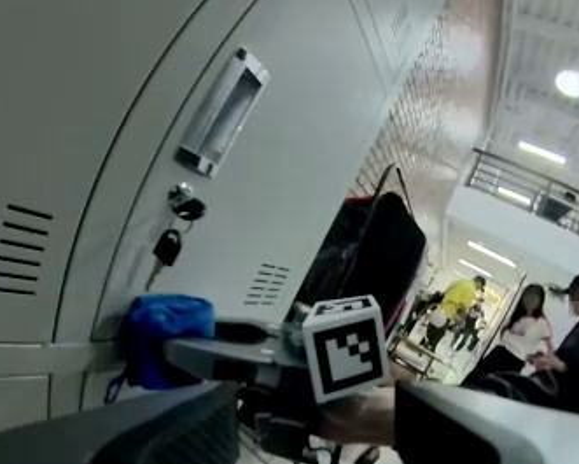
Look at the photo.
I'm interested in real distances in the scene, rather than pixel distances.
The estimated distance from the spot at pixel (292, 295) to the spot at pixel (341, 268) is 51.5 cm.
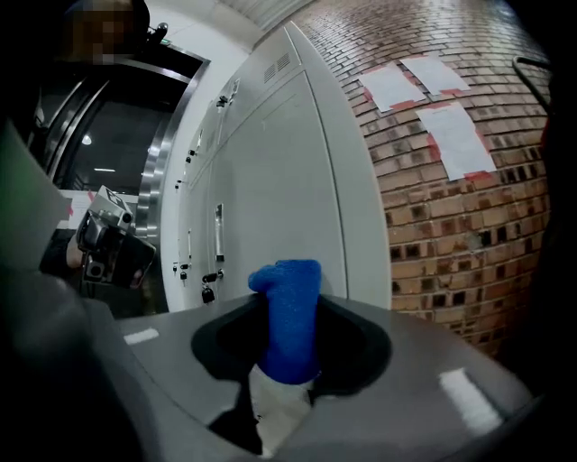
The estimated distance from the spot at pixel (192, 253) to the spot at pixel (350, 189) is 48.9 cm.
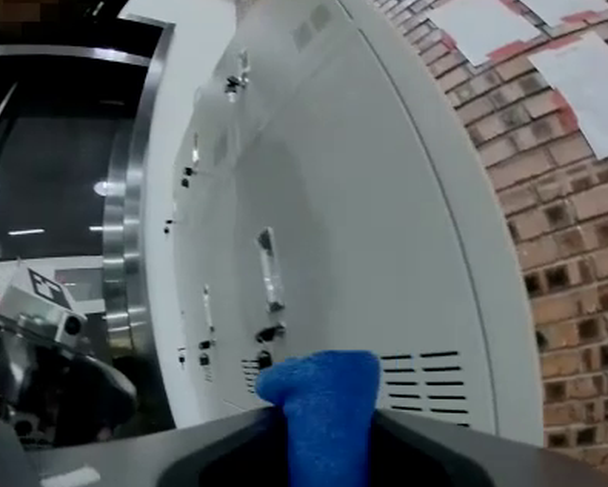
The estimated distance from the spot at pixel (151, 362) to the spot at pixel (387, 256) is 87.4 cm.
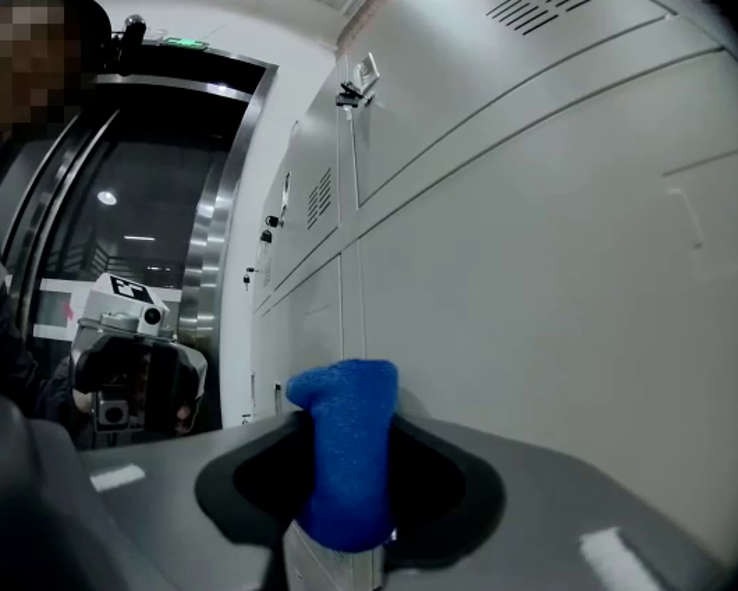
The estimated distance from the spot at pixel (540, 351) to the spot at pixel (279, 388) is 36.3 cm.
